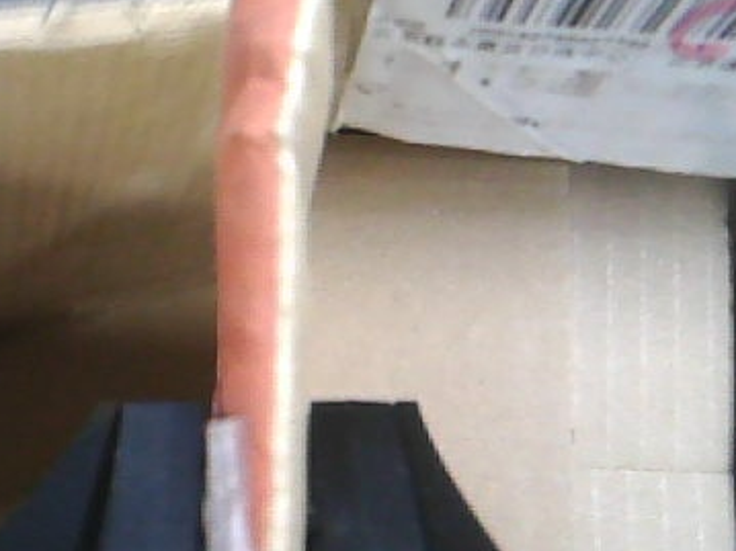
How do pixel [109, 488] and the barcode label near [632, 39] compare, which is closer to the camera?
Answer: Pixel [109, 488].
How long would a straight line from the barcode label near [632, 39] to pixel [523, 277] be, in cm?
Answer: ~10.8 centimeters.
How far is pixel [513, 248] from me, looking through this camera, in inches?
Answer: ~9.8 inches.
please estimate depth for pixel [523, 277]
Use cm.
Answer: ~25.3 centimeters.
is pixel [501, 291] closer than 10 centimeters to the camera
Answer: No.
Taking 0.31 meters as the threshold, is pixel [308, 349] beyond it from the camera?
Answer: No.
